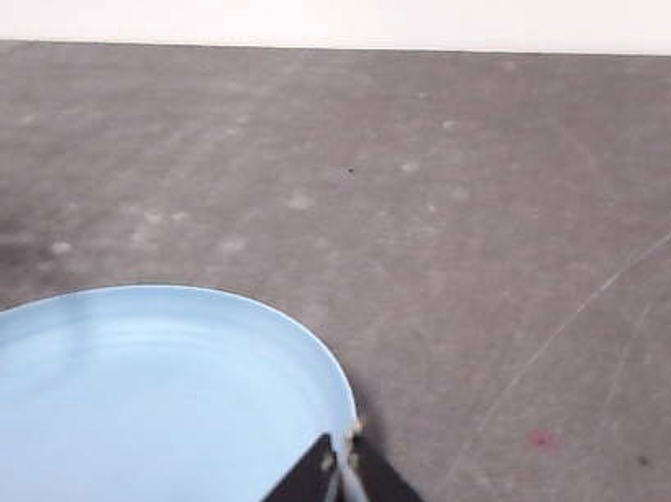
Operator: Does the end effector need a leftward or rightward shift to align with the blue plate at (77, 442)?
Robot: Left.
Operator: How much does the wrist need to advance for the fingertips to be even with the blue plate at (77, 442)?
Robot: 144 mm.
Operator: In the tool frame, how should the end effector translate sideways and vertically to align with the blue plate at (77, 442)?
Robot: 106 mm to the left, 86 mm down.
